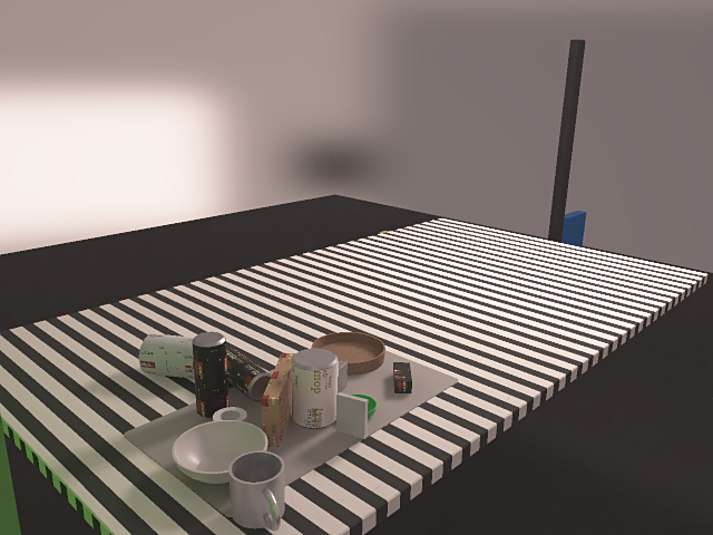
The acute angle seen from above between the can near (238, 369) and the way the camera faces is 40°.
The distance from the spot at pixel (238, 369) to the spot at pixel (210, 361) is 10.8 centimetres.
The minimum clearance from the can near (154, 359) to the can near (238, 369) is 1.9 centimetres.
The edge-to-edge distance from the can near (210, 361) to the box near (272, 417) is 7.7 centimetres.
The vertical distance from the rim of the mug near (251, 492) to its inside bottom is 6.4 centimetres.
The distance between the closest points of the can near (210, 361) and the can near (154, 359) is 7.7 centimetres.
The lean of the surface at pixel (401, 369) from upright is 90°.
